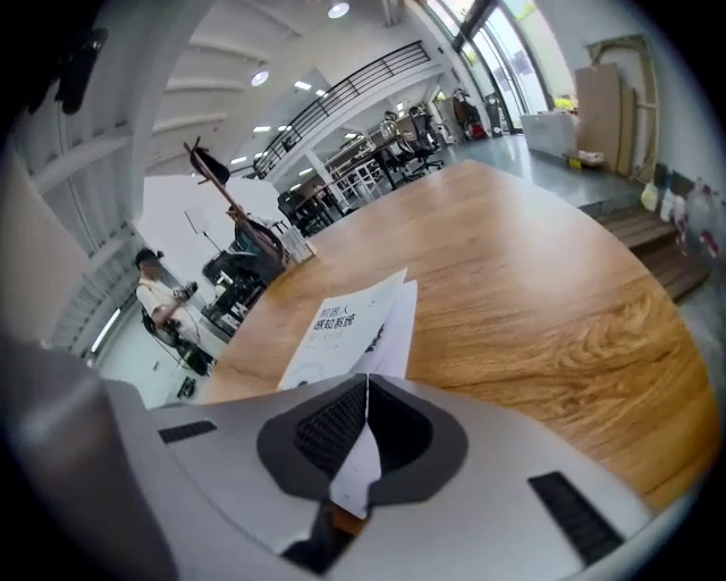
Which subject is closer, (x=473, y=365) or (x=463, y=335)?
(x=473, y=365)

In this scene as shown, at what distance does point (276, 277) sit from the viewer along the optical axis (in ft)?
2.544

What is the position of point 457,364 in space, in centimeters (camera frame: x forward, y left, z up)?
(14.0, -8.2, -6.7)

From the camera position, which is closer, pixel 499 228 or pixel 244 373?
pixel 499 228

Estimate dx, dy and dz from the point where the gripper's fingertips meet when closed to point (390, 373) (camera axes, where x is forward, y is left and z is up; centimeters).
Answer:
(6.1, -3.1, -3.3)

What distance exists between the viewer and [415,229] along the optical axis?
0.356 meters

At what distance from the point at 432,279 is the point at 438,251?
6.6 cm

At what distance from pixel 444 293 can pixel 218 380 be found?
625 mm

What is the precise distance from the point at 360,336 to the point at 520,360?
180 mm

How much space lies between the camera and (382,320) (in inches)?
8.87

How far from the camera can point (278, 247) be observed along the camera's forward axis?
863mm

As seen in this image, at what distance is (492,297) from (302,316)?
342 mm

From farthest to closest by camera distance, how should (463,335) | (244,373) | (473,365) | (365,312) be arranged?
(244,373)
(365,312)
(463,335)
(473,365)

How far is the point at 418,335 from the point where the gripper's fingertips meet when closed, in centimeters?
10.0

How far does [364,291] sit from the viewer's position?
290mm

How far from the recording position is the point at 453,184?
0.437 metres

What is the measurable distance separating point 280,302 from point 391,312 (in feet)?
1.322

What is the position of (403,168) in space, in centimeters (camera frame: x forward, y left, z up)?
(233.5, -55.5, 194.0)

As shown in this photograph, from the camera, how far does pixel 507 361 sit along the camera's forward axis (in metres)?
0.116

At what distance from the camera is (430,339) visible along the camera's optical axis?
172mm

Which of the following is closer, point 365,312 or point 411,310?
point 411,310

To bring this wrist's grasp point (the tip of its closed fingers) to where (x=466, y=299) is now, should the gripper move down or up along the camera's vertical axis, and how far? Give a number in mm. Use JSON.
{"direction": "up", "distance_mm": 44}

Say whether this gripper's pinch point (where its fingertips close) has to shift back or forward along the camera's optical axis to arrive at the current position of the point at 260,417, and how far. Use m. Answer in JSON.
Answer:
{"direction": "back", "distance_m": 0.059}

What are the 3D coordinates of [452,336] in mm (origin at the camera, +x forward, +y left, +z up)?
(162, -86, -46)

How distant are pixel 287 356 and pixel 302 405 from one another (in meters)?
0.260

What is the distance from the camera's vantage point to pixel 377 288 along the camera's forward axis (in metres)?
0.279

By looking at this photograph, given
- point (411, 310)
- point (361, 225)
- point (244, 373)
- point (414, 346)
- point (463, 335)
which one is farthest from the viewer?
point (361, 225)
